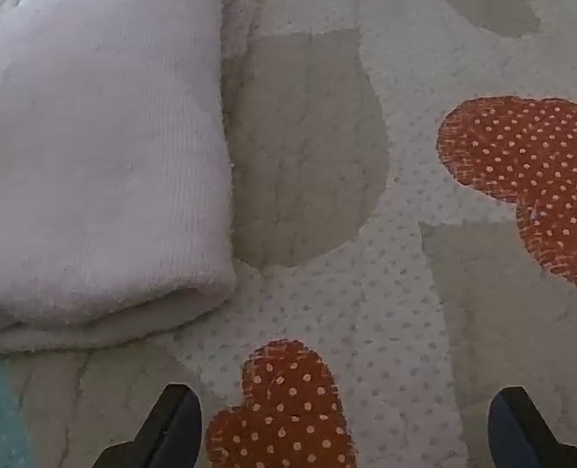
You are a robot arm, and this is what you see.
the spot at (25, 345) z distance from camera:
16 cm
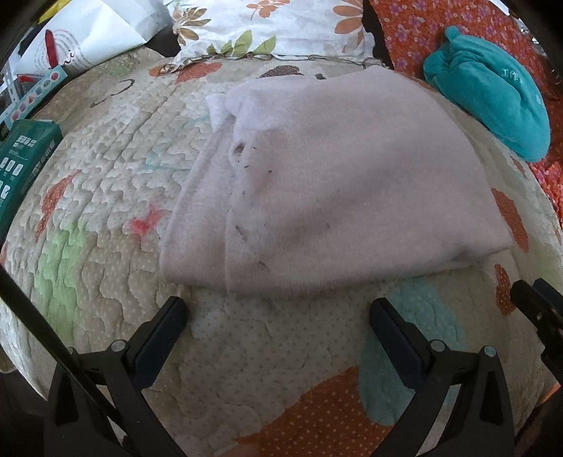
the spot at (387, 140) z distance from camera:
10 cm
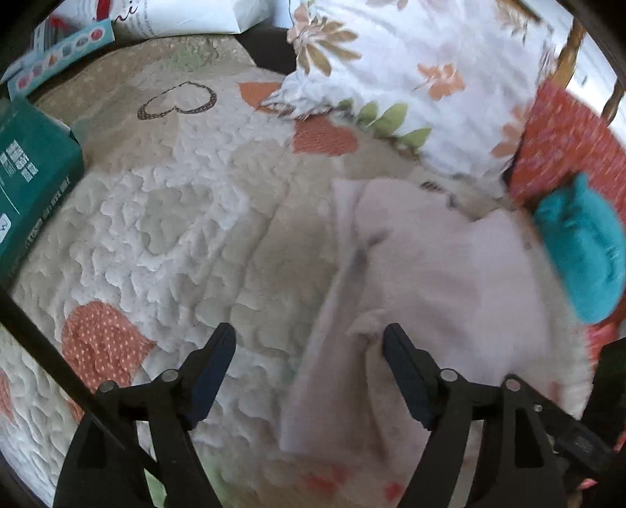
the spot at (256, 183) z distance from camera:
20 cm
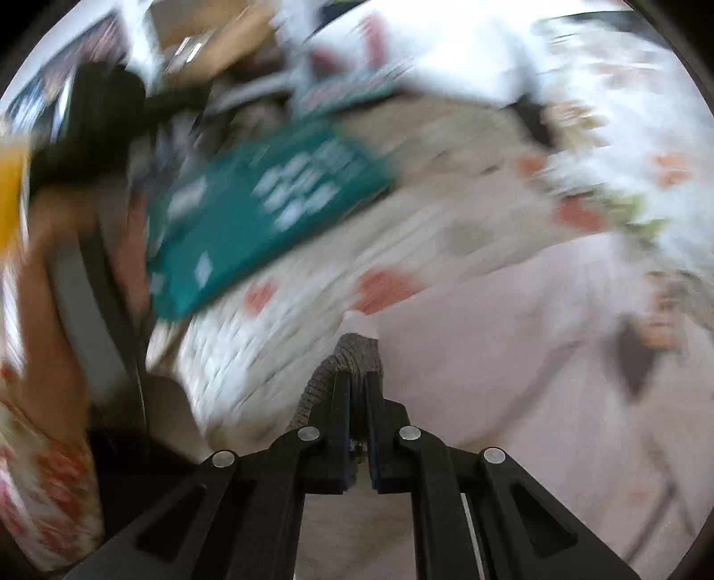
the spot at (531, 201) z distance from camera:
31 cm
